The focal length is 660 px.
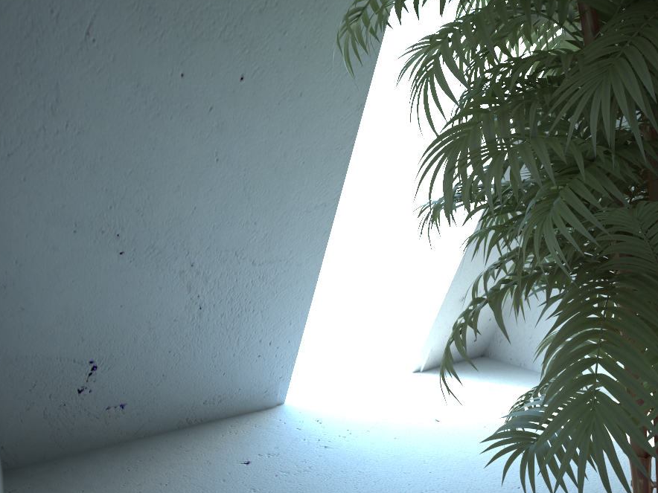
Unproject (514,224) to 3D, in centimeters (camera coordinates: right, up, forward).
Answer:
(31, 4, 111)

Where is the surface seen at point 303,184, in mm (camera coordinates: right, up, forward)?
(-81, 197, 2083)

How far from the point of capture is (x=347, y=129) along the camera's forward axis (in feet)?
6.62

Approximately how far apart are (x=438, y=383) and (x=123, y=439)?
4.49 ft

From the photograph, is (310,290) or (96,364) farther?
(310,290)

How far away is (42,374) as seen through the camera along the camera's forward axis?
2129 mm

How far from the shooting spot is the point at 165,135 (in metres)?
1.76

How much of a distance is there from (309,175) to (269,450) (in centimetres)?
101

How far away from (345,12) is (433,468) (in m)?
1.41

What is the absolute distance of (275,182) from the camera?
79.9 inches

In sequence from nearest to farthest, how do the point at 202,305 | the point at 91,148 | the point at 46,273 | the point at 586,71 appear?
the point at 586,71
the point at 91,148
the point at 46,273
the point at 202,305

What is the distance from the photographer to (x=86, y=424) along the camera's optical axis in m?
2.39

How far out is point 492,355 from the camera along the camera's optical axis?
3298 millimetres

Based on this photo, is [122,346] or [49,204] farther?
[122,346]

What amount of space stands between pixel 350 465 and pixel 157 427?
847mm

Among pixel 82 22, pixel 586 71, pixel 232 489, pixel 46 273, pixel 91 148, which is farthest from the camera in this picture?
pixel 232 489

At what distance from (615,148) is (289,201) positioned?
1.24 meters

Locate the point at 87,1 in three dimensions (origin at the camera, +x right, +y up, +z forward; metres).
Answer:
(-0.54, 0.54, 1.46)

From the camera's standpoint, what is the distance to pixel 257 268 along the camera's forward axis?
224cm

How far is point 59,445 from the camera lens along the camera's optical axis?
2.40 m

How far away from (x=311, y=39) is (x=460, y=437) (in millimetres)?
1457

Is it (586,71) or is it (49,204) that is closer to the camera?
(586,71)

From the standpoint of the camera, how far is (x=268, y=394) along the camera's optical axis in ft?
9.04
